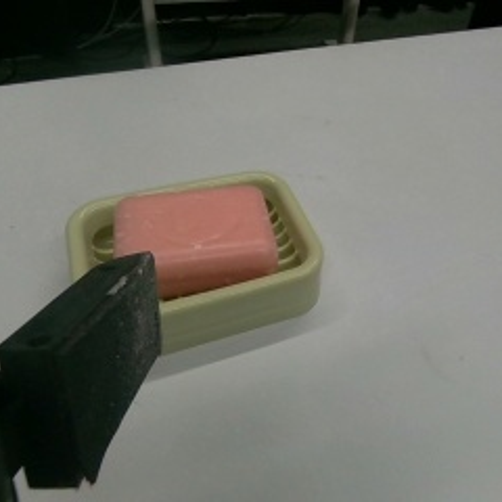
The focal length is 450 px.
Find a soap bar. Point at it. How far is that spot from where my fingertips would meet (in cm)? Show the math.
Where the fingertips would meet: pixel (338, 277), depth: about 11.2 cm
Soap bar: pixel (203, 229), depth: about 21.9 cm
Ahead = object depth - fingertip depth = 21.9 - 11.2 = 10.7 cm
Right of the fingertips: about -5.5 cm
Down from the fingertips: about -1.7 cm
Straight-line distance = sqrt(ahead^2 + right^2 + down^2) = sqrt(10.7^2 + (-5.5)^2 + (-1.7)^2) = 12.2 cm
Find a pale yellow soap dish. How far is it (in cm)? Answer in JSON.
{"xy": [206, 316], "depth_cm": 21.5}
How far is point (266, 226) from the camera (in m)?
0.227
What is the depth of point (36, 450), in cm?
6.4
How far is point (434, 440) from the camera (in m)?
0.207
